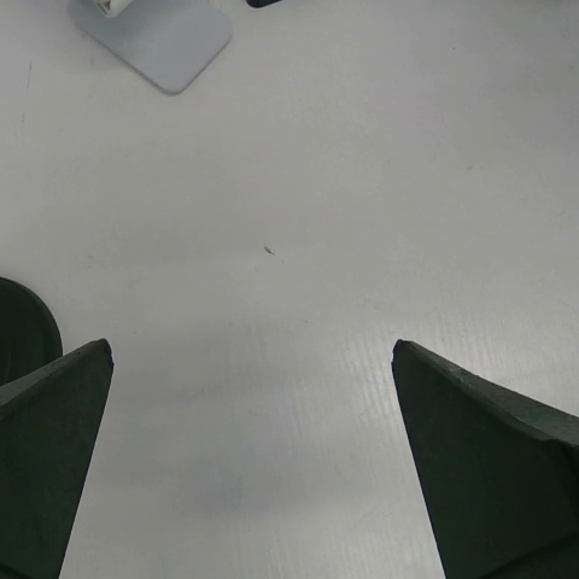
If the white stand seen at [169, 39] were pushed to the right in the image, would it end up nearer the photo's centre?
Yes
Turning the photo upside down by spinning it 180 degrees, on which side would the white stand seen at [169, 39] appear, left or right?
Right
